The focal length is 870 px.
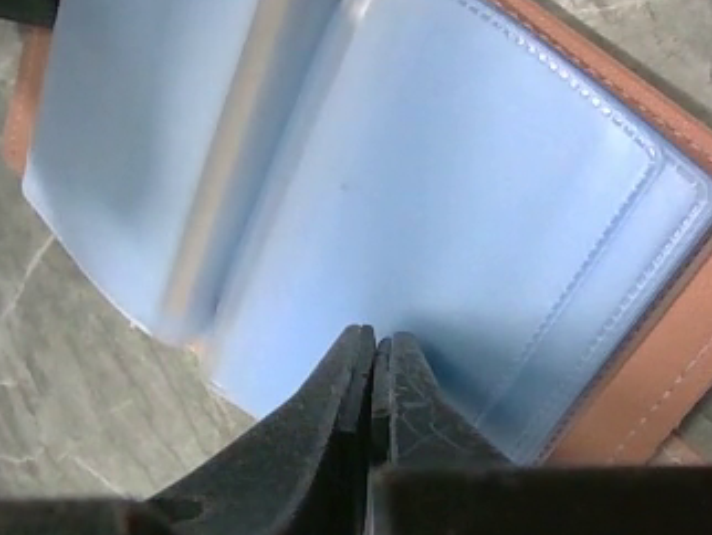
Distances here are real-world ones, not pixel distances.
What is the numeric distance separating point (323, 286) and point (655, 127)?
0.219ft

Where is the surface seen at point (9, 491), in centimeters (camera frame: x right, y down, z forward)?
(-10.7, 7.0, 28.0)

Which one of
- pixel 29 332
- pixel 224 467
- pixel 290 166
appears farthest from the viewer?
pixel 29 332

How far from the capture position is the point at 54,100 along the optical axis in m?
0.19

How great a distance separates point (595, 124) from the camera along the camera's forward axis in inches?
4.66

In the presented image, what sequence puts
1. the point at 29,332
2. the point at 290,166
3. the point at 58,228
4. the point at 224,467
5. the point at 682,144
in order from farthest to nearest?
the point at 29,332 > the point at 58,228 > the point at 290,166 > the point at 682,144 > the point at 224,467

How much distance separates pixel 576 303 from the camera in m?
0.13

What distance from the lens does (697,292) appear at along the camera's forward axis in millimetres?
116

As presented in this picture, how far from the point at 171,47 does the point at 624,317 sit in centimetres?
9.7

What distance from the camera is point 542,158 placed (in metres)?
0.12

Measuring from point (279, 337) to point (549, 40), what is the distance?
0.08 meters

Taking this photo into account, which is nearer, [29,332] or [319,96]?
[319,96]

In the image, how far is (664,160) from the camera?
11.3 cm

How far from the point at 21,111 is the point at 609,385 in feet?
0.52

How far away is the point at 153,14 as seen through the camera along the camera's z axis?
16.5 cm

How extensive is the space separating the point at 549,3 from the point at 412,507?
0.11 metres

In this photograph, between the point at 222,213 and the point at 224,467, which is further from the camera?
the point at 222,213

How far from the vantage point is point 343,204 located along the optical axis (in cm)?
15.1

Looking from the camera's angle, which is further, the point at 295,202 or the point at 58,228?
the point at 58,228

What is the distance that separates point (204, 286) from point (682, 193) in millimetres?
99

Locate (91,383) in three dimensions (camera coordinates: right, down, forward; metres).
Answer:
(-0.068, 0.030, 0.232)

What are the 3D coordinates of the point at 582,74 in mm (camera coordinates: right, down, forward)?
(32, -27, 120)

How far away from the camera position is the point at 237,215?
0.547ft
